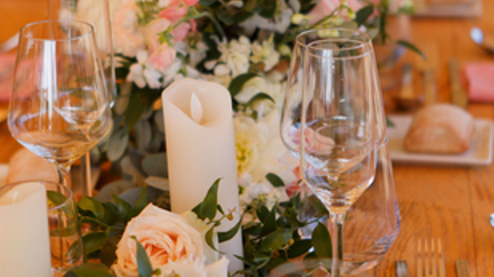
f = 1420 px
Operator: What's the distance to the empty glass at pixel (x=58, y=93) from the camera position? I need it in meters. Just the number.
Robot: 1.207
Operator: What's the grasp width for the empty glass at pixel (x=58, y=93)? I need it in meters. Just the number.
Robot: 0.082
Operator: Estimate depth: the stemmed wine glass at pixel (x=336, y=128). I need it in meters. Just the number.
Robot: 1.146
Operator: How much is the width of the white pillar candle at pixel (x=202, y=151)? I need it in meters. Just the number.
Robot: 0.055
